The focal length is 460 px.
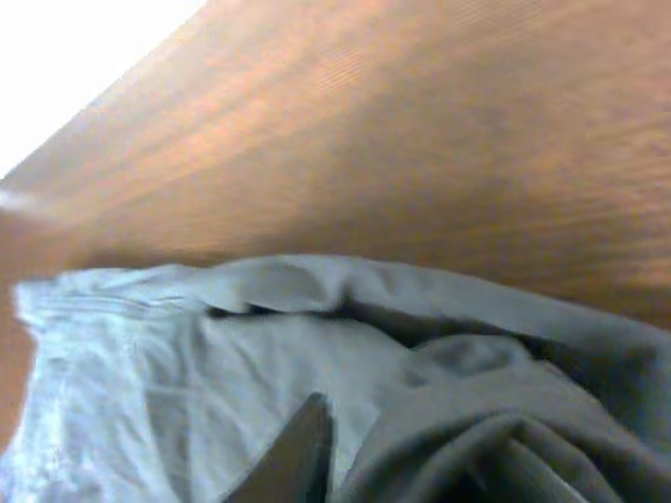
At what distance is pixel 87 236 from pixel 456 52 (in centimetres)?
40.7

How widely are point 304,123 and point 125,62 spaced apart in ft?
0.996

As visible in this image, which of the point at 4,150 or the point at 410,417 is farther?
the point at 4,150

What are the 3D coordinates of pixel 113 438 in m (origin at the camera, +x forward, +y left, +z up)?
(0.287, 0.137, -0.116)

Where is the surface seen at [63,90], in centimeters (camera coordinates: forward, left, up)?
(51.3, 30.1, 17.9)

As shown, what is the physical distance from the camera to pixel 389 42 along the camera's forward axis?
0.212 meters

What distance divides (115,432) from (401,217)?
229 millimetres

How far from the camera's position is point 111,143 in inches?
18.08

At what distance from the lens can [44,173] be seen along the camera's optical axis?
625 millimetres

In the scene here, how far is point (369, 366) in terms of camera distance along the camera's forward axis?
16.0 cm

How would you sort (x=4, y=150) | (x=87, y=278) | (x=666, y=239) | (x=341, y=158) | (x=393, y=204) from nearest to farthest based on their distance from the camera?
(x=666, y=239), (x=393, y=204), (x=341, y=158), (x=87, y=278), (x=4, y=150)

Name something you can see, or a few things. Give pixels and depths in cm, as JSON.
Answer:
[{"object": "clothes", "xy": [168, 365], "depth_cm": 26.4}]

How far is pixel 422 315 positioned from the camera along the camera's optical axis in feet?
0.484

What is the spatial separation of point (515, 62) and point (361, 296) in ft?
0.341

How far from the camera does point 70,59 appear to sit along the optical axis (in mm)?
455

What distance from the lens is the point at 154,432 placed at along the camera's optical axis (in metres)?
0.259

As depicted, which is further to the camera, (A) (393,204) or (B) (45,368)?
(B) (45,368)

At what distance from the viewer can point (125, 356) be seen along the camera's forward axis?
0.955 feet
